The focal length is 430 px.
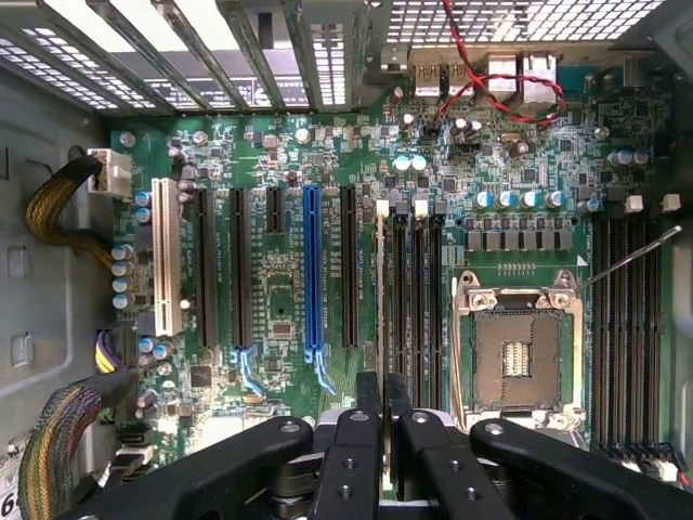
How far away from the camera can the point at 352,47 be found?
165 mm

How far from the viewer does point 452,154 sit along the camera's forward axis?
23.5cm

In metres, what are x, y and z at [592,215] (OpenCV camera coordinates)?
(0.141, -0.029, 0.241)

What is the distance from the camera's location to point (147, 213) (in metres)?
0.232

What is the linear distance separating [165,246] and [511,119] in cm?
20.4

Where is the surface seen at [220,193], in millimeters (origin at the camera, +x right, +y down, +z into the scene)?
(-71, -40, 240)

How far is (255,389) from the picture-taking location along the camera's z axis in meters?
0.228

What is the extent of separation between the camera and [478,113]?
0.784 feet

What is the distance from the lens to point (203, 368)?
0.244 meters

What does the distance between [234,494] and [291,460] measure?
15 millimetres

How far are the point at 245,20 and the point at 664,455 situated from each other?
30.2 cm

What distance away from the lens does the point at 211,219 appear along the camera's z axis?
0.238m

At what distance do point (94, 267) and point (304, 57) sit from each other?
16.1 cm

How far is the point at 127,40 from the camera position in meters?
0.157

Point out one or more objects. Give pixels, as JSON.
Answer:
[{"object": "ram", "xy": [381, 284]}]
